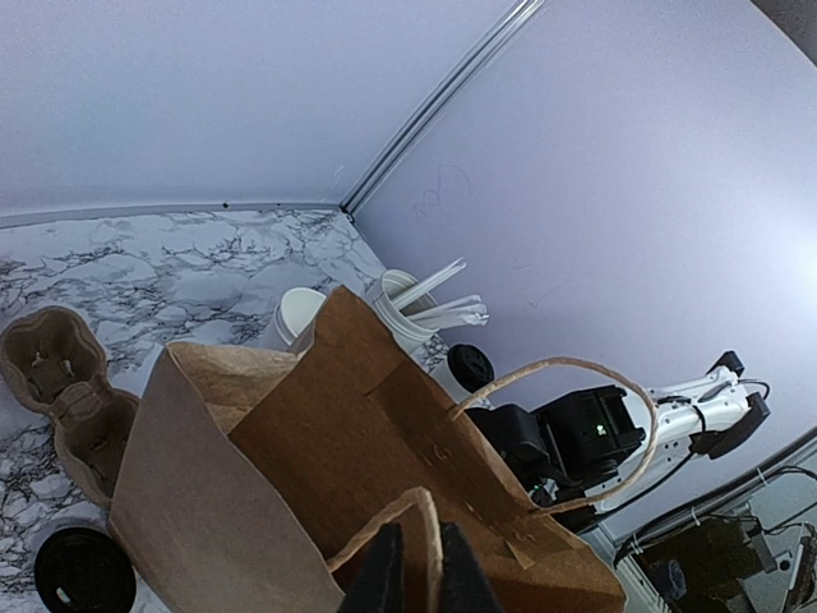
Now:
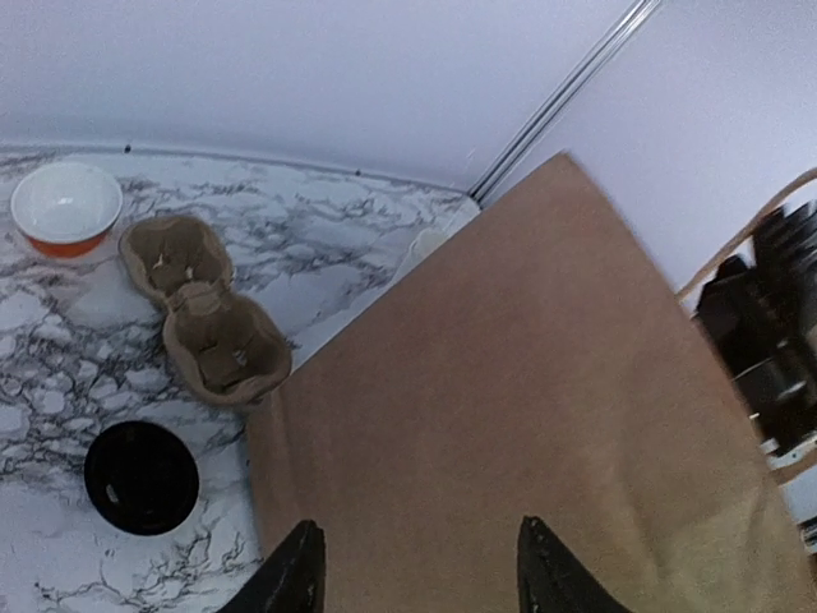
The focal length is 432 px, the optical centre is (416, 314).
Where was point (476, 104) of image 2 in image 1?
[343, 122]
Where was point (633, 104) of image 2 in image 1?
[506, 110]
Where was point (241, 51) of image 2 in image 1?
[92, 106]
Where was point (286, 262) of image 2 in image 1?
[159, 330]
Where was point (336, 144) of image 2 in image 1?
[200, 182]
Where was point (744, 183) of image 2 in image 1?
[619, 190]
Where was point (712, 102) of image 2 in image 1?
[589, 109]
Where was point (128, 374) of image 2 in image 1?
[32, 485]
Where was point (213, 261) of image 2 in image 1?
[88, 353]
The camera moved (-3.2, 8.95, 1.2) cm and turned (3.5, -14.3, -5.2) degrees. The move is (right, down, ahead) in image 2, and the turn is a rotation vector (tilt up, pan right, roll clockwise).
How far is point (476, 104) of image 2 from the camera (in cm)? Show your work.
Match in image 1: (343, 122)
Lens distortion: too large to triangulate
Estimated depth ~ 75.5 cm
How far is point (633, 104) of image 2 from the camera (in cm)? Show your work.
Match in image 1: (506, 110)
Lens distortion: too large to triangulate
Estimated depth ~ 72.3 cm
